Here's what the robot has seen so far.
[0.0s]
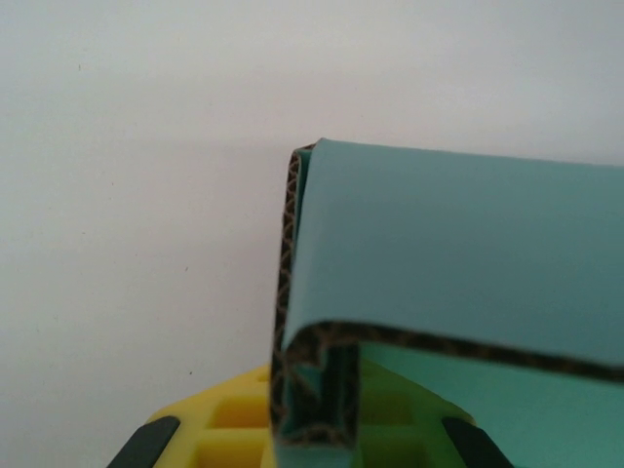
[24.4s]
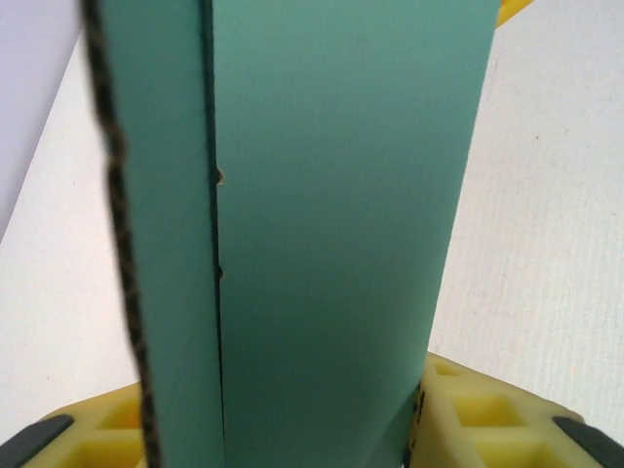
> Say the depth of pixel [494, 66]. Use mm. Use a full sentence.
The range from the camera to pixel [494, 66] is 228 mm.
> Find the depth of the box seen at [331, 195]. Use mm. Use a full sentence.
The camera sees the box seen at [331, 195] at a depth of 63 mm.
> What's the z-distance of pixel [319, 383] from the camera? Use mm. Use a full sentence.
The distance from the camera to pixel [319, 383] is 74 mm.
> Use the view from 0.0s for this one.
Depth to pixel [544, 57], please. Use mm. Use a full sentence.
The camera is separated from pixel [544, 57] by 245 mm.
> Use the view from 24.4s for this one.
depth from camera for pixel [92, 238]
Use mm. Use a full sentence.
From the lens, pixel [92, 238] is about 372 mm away.
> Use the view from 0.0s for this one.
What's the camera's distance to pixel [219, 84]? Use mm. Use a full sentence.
Pixel [219, 84] has a depth from the camera of 226 mm.
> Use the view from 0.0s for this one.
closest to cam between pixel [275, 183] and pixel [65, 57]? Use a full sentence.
Between pixel [275, 183] and pixel [65, 57], the one that comes first in depth is pixel [275, 183].
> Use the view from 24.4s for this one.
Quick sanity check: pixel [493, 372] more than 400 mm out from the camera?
no
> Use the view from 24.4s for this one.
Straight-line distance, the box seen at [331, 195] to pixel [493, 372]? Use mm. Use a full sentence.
A string stretched from the box seen at [331, 195] to pixel [493, 372] would measure 175 mm.
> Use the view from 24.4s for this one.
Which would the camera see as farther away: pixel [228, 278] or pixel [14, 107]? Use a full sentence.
As for pixel [228, 278] and pixel [14, 107], the farther away is pixel [14, 107].
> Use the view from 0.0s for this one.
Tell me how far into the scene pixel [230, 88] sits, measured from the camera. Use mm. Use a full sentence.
The scene depth at pixel [230, 88] is 225 mm.
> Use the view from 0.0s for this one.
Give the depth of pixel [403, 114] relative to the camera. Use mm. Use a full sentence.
In camera coordinates, pixel [403, 114] has a depth of 221 mm.
